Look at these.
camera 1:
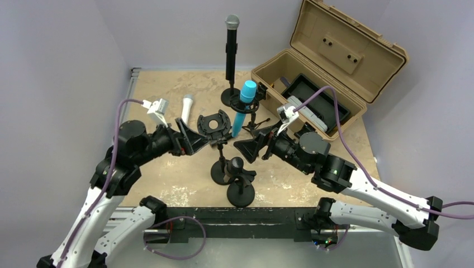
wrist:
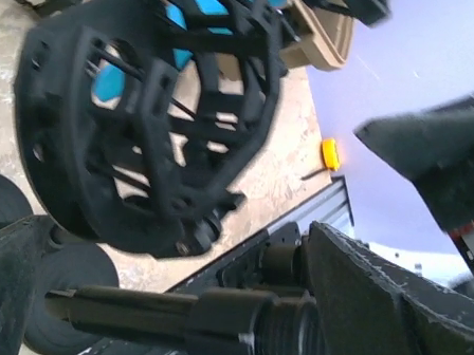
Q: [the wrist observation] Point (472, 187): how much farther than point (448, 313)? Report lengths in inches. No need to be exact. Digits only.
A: 8
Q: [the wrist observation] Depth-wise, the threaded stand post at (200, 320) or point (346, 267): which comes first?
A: point (346, 267)
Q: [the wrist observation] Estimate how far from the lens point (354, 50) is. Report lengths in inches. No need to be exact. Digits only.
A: 32
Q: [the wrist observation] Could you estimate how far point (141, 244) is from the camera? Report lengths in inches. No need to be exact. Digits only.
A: 6
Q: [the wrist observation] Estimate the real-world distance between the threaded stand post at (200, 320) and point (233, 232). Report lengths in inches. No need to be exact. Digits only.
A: 15
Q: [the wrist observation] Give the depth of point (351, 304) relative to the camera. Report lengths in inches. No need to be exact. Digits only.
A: 4
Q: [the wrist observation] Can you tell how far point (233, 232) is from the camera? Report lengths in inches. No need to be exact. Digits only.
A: 25
